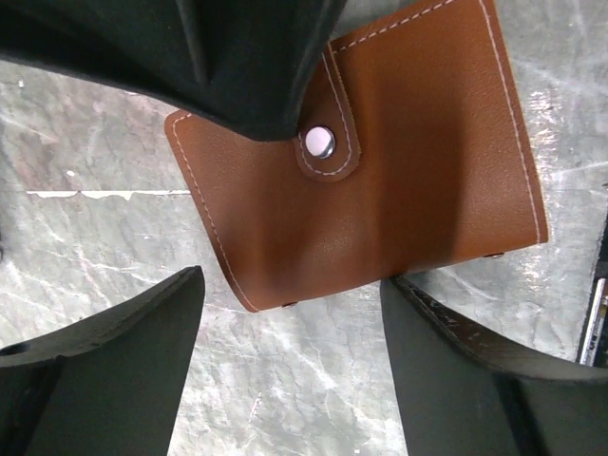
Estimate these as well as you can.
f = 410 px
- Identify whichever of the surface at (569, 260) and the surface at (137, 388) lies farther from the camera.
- the surface at (569, 260)
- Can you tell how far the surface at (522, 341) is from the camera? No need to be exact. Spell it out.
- fifteen centimetres
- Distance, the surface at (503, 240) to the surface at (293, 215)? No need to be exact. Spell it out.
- six centimetres
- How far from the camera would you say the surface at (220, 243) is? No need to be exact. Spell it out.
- fourteen centimetres
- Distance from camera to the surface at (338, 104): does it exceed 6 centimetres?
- yes
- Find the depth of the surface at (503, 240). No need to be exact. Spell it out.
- twelve centimetres
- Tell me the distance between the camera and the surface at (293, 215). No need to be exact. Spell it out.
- thirteen centimetres
